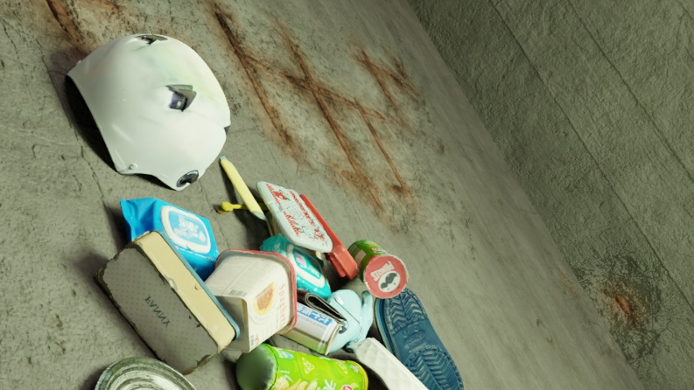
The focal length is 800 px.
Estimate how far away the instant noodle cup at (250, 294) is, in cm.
104.0
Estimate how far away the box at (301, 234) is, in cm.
132.3
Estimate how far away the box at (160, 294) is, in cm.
96.6
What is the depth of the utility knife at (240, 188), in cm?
131.6
